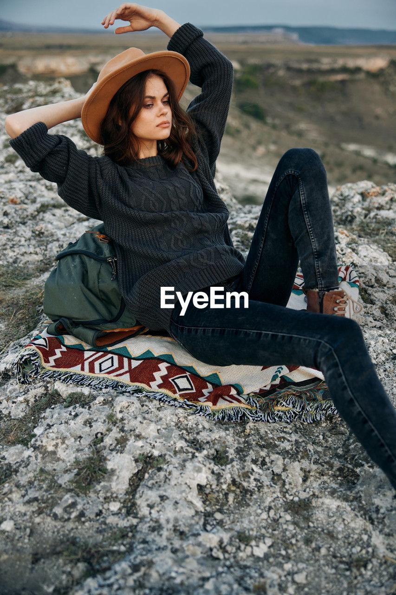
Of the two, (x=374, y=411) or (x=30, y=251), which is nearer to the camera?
(x=374, y=411)

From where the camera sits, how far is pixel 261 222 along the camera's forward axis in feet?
8.13

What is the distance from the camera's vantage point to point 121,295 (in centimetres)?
259

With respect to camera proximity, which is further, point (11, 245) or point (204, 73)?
point (11, 245)

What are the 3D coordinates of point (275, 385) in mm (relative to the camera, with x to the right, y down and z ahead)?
(419, 471, 2449)

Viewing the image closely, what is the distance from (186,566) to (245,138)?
20806 millimetres

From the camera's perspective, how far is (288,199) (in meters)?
2.35

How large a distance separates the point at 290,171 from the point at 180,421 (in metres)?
1.36

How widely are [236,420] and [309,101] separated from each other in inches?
1567

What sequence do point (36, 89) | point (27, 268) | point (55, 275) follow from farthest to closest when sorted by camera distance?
1. point (36, 89)
2. point (27, 268)
3. point (55, 275)

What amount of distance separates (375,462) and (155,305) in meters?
1.29

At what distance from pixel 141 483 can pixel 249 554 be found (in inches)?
20.5

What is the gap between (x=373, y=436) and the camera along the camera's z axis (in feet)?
5.57

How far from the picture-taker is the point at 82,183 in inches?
99.7

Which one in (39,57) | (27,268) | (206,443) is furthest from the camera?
(39,57)

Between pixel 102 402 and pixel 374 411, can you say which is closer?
pixel 374 411

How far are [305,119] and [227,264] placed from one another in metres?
32.5

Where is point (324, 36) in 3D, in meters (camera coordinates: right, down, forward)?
(20.91, -43.00, 75.12)

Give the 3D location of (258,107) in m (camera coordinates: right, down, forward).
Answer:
(3.98, -12.52, 30.00)

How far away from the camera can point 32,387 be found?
2445mm

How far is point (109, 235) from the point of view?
2641mm

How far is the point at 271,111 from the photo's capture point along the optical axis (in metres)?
32.0

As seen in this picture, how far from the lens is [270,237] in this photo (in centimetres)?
245
